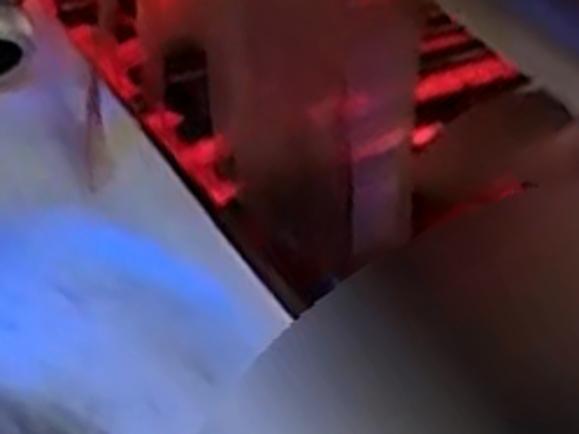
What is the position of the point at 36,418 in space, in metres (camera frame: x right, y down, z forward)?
(-0.113, 0.090, 0.661)

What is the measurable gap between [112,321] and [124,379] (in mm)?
53

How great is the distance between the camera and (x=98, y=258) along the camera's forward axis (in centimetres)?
77.5

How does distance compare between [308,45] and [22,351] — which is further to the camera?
[308,45]

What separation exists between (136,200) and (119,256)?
0.140 feet

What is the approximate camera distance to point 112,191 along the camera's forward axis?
0.814 metres

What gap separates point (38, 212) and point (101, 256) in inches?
2.36

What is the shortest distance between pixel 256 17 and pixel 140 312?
0.192 meters

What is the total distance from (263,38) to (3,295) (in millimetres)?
207

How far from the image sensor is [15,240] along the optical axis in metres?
0.799

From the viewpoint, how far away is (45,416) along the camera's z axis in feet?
2.180

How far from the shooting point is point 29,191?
2.714 ft

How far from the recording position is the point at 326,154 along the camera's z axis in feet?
2.716

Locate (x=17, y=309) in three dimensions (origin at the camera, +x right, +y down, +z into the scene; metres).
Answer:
(-0.137, 0.047, 0.745)

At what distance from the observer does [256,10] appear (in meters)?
0.832

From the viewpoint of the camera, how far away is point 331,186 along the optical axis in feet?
2.715

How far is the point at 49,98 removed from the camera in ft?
2.839

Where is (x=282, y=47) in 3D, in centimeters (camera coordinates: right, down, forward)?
(-0.4, -9.3, 83.2)

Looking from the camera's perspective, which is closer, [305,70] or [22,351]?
[22,351]

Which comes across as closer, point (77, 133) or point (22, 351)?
point (22, 351)

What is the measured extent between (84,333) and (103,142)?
14.5cm
